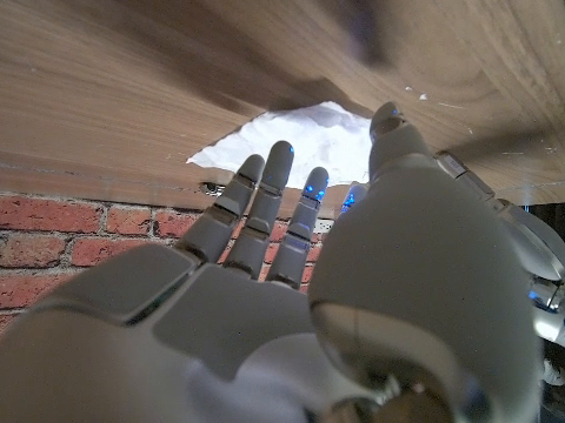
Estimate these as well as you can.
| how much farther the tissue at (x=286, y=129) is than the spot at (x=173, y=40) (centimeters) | 6.3 |
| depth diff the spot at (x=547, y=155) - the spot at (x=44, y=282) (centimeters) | -33.0 |
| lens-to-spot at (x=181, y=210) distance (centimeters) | 72.6 |
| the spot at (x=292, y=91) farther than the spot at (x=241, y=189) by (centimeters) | 3.4 |
